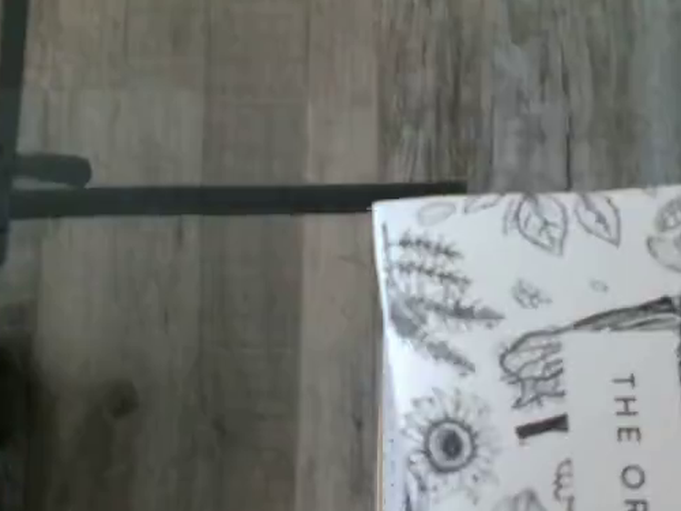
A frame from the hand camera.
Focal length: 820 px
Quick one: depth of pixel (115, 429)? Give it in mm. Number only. 509
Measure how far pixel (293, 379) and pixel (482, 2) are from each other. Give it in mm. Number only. 267
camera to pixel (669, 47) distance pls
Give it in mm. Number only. 515
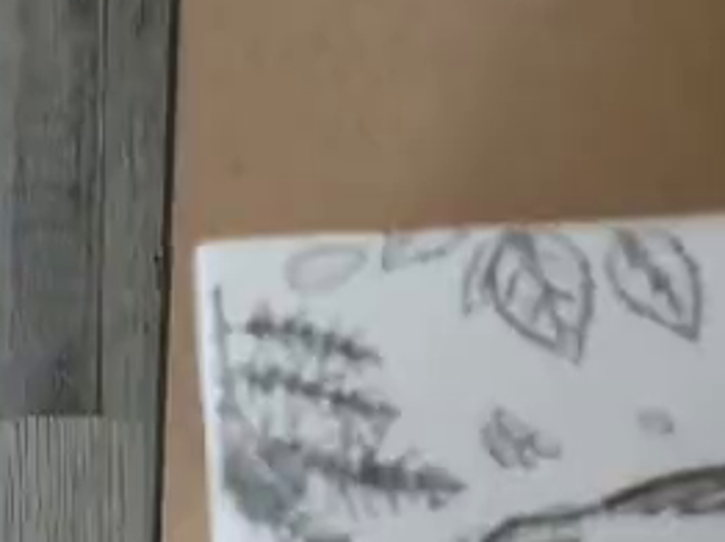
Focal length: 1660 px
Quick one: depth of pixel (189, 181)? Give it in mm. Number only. 307
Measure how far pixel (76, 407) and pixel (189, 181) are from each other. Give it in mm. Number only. 83
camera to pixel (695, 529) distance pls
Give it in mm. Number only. 112
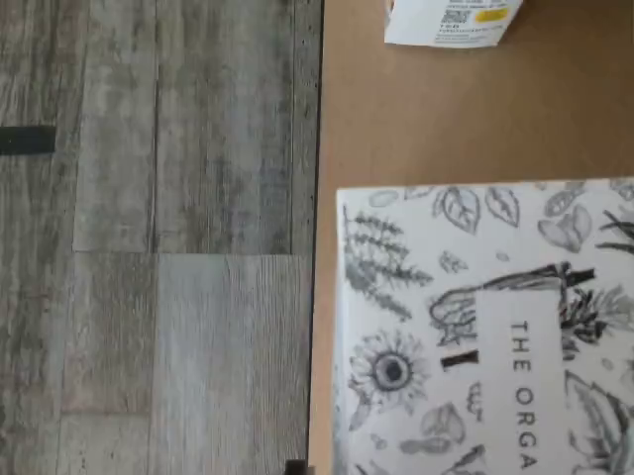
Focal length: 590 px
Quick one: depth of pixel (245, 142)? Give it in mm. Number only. 381
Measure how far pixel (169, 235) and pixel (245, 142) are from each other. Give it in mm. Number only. 76
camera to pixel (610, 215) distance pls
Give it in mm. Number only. 111
